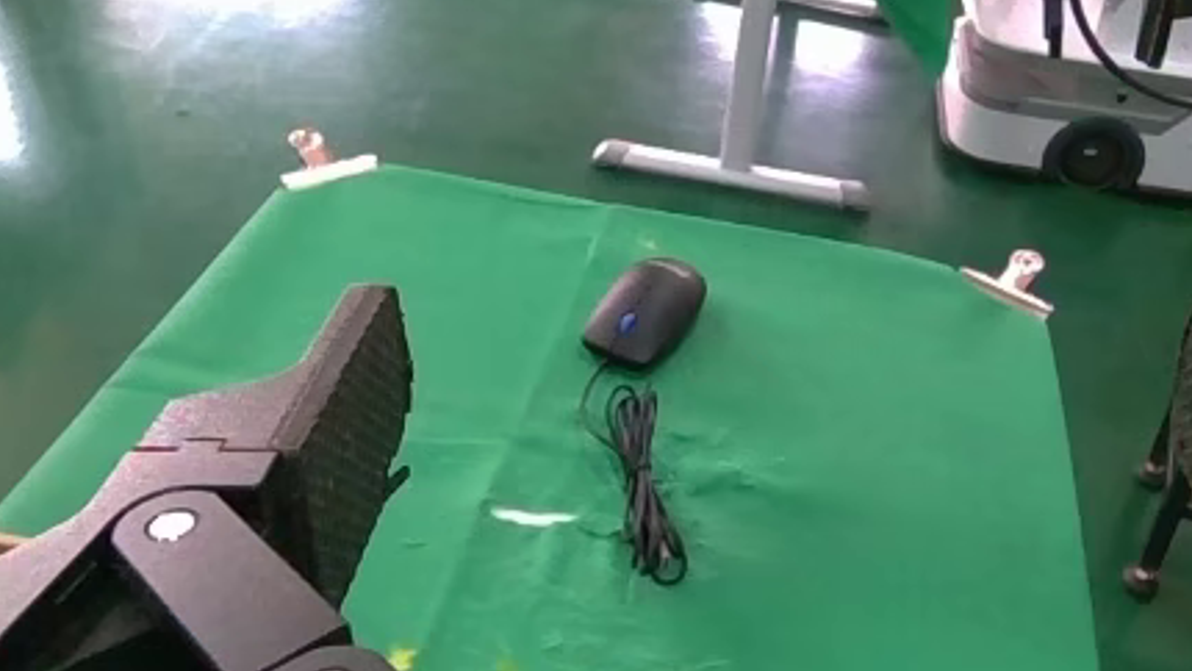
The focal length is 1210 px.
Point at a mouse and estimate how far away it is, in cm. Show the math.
Position in the image: (644, 311)
Opposite edges: (613, 283), (680, 341)
Size in pixels = sqrt((680 - 613)^2 + (341 - 283)^2) = 89 px
Physical size ≈ 6.3 cm
Distance from the camera = focal length * physical size / size in pixels = 1210 * 6.3 / 89 = 85.7 cm
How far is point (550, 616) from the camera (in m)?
0.622
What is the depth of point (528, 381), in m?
0.772
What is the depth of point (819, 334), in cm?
83.4
